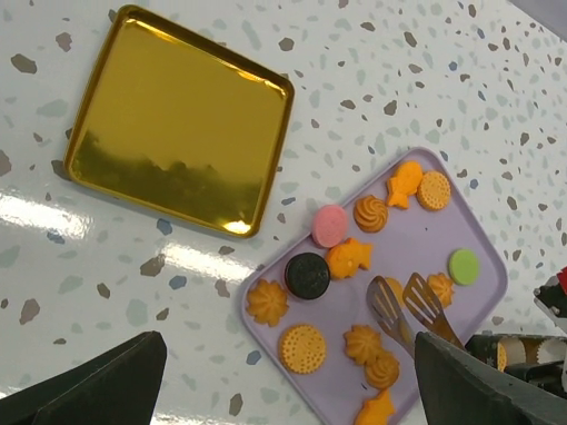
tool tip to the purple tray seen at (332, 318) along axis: 180 mm.
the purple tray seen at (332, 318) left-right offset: 31 mm right.
